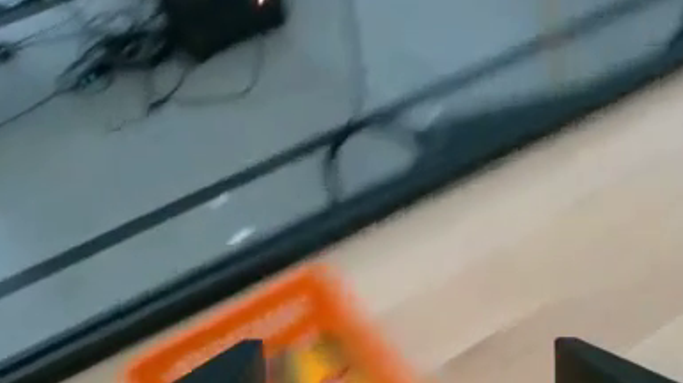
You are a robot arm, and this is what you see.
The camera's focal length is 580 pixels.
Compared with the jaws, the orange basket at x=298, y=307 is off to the left.
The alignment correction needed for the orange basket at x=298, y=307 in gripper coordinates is 4cm to the left and 7cm down.
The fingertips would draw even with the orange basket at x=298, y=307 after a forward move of 18cm.
